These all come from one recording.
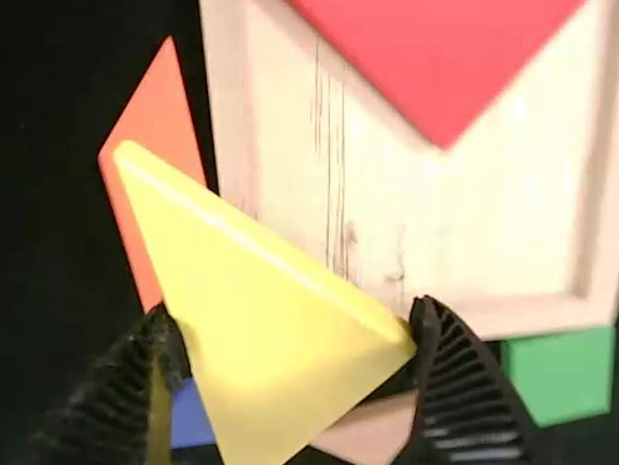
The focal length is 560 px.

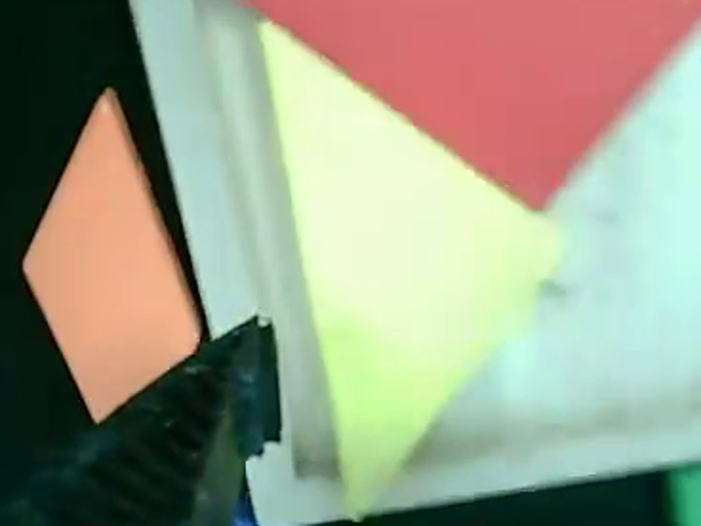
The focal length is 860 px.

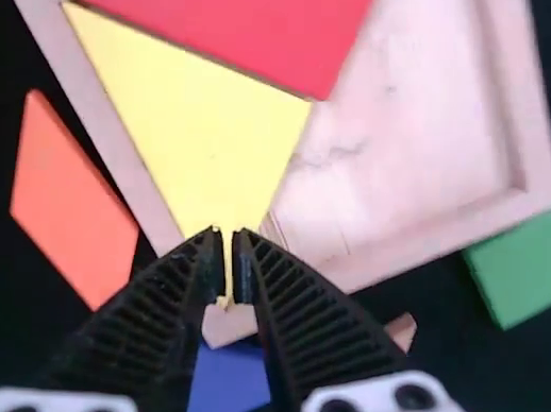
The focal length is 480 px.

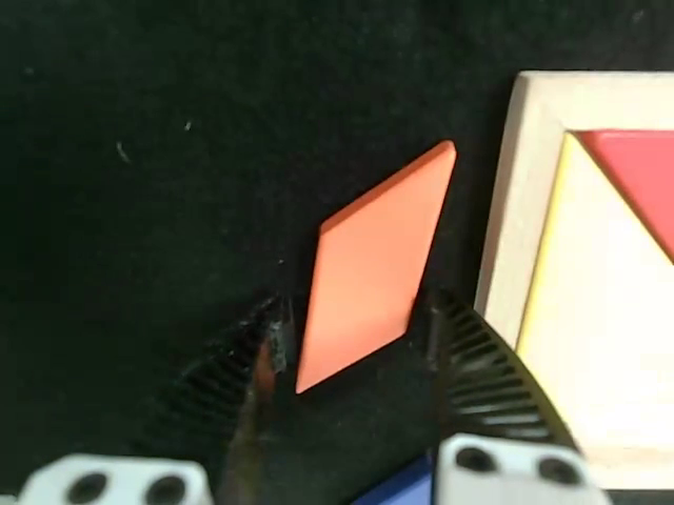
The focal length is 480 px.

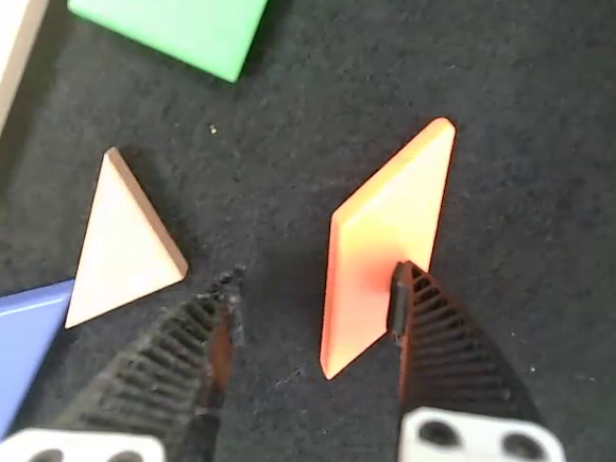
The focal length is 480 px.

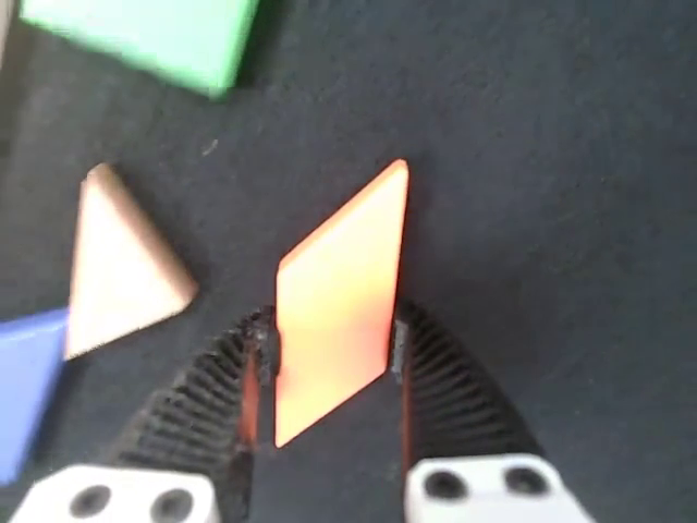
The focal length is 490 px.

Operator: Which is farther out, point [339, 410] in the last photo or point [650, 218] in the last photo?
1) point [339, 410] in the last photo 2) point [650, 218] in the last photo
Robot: 1) point [339, 410] in the last photo
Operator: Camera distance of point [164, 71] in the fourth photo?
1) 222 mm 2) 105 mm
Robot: 2) 105 mm
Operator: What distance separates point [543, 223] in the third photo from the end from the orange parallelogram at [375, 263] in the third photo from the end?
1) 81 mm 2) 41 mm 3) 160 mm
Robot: 2) 41 mm
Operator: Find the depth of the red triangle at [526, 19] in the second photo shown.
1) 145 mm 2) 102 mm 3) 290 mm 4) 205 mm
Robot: 1) 145 mm
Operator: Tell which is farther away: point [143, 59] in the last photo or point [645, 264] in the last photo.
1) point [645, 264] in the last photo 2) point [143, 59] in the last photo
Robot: 1) point [645, 264] in the last photo
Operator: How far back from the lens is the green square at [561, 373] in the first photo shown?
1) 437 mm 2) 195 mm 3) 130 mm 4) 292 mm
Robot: 2) 195 mm
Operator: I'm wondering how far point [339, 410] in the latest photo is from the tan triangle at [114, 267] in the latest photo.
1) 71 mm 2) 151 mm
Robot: 1) 71 mm
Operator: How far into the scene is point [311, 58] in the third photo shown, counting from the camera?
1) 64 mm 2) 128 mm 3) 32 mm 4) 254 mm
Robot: 2) 128 mm
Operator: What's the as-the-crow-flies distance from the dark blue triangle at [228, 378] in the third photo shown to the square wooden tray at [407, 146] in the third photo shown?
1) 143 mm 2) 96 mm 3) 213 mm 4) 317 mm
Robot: 2) 96 mm
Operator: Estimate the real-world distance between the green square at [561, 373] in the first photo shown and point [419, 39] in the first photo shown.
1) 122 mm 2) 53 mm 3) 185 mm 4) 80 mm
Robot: 1) 122 mm
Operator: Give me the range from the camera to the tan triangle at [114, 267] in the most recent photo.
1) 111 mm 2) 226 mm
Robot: 1) 111 mm
